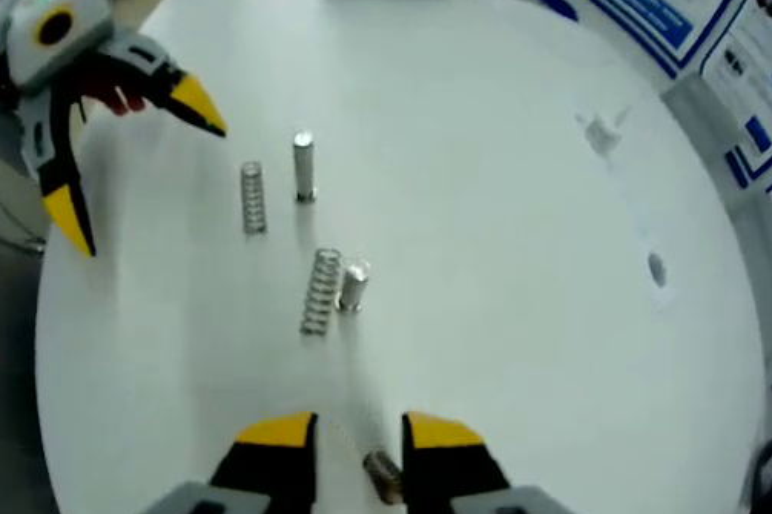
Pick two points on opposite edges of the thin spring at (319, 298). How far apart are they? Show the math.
True size: about 5.5 cm
Edge pixels: (312, 334), (331, 248)
Size in the image = sqrt((331 - 312)^2 + (334 - 248)^2) = 88 px
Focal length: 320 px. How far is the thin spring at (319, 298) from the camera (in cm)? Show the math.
Depth = focal length * true size / size in the image = 320 * 5.5 / 88 = 20.0 cm
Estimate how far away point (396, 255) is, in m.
0.211
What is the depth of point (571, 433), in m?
0.175
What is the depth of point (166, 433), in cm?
14.8
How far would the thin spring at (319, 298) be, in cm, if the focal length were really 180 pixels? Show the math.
Depth = focal length * true size / size in the image = 180 * 5.5 / 88 = 11.2 cm
